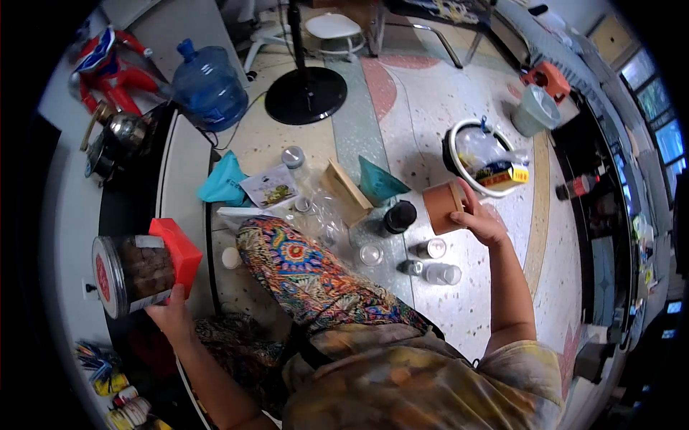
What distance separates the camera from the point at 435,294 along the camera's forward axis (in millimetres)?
767

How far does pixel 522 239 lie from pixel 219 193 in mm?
1249

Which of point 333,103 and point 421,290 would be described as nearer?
point 421,290

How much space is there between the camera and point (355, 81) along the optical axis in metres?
0.935

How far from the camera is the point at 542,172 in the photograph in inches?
35.64

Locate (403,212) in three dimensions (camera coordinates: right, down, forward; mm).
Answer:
(122, -28, 565)

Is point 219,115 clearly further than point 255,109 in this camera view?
No

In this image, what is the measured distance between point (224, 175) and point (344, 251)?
46.6 cm

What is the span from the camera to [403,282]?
2.540 ft

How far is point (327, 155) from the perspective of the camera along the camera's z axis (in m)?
0.837

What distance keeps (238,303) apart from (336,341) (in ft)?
1.869

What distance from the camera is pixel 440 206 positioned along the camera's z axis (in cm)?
38.6

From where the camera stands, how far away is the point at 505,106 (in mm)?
956

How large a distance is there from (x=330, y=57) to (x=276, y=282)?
1.199 metres

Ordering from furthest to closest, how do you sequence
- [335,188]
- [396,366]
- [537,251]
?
[537,251] > [335,188] > [396,366]

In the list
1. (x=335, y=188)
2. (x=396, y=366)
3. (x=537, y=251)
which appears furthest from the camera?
(x=537, y=251)

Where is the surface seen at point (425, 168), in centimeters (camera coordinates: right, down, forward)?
(28.3, -22.4, 85.5)

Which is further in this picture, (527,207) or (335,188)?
(527,207)

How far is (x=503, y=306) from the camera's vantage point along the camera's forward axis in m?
0.285

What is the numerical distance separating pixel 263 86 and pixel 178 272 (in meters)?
1.052

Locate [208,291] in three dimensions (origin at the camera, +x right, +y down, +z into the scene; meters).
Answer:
(-0.488, 0.226, 0.587)

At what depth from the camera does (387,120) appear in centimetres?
89.1

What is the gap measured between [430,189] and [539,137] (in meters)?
1.267
